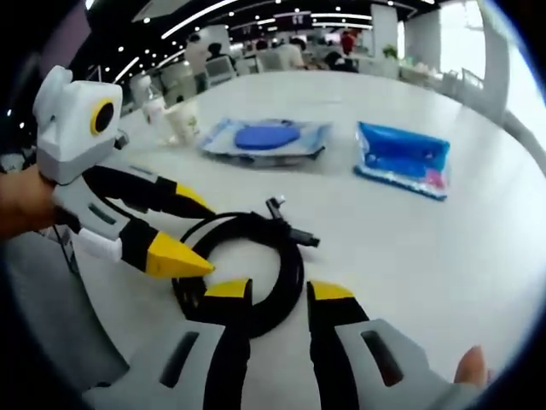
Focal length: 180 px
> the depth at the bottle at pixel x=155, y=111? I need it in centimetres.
Roughly 29.6 centimetres.
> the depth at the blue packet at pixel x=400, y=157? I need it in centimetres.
Roughly 18.7 centimetres.
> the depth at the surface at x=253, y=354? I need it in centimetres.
Roughly 9.1 centimetres.
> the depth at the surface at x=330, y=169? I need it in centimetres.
Roughly 20.7 centimetres.
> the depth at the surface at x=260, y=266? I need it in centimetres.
Roughly 14.0 centimetres.
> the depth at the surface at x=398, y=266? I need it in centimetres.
Roughly 11.7 centimetres.
